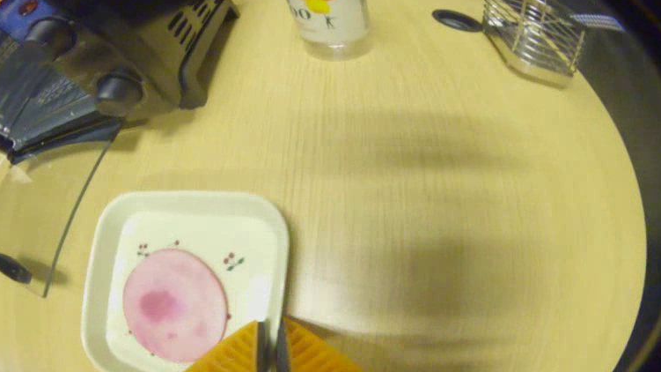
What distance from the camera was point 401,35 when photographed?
235 millimetres

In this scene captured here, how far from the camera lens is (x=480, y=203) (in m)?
0.157

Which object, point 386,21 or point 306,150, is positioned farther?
point 386,21

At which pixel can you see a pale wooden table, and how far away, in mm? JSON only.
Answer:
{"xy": [448, 183], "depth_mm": 164}

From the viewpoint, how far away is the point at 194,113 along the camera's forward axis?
21.5 centimetres

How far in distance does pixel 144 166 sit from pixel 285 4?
0.286 meters

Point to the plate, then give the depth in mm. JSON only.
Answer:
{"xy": [188, 219], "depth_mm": 163}

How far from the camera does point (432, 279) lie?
0.459 ft

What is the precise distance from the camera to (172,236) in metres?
0.159

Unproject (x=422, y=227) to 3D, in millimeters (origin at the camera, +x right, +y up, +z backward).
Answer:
(53, -25, -153)

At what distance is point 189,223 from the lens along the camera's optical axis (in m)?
0.162

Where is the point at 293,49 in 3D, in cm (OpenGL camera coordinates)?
(-2.6, 14.5, -23.6)

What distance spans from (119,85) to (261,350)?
0.201 metres

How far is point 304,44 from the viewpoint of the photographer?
0.222 m

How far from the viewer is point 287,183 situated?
173mm

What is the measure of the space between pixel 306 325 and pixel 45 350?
0.278 m

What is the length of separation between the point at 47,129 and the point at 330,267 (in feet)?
1.108

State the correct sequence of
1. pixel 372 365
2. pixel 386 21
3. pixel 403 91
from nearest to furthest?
pixel 372 365, pixel 403 91, pixel 386 21
